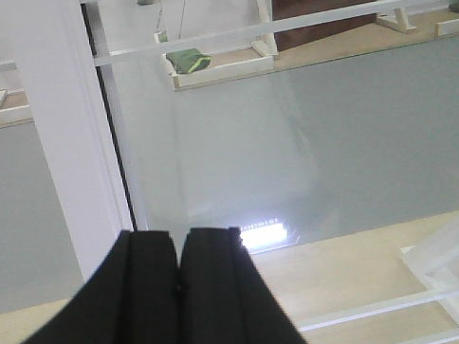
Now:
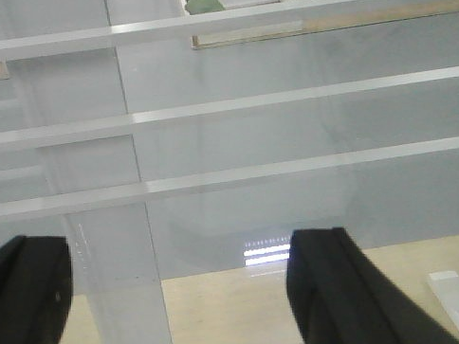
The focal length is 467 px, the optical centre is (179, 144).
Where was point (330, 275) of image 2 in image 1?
on the gripper
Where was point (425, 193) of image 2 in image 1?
[330, 56]
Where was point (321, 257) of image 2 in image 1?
on the gripper
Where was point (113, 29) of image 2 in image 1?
out of view
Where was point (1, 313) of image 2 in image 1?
on the gripper
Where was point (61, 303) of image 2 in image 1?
on the gripper
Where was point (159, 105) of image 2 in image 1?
out of view
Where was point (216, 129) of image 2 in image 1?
out of view
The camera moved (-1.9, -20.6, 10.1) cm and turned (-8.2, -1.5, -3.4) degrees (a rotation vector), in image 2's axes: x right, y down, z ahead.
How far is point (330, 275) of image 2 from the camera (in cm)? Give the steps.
Same point in image 1: it moves with the camera, so can't triangulate
Depth ≈ 9.8 cm
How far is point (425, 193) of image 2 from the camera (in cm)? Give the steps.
Same point in image 1: (330, 56)
Lens distortion: small
Corrected for the turn = (330, 56) rotated by (8.2, 1.5, 3.4) degrees = (357, -7)
Shift in y = -7 - 193 = -200 px
Pixels from centre = -7 - 144 = -151 px
Depth = (focal length * move down - pixels from centre * move ahead) / shift = (467 * (-20.6) - (-151) * 10.1) / (-200) = (-9620.2 - (-1525.1)) / (-200) = -8095.1 / (-200) = 40.5 cm
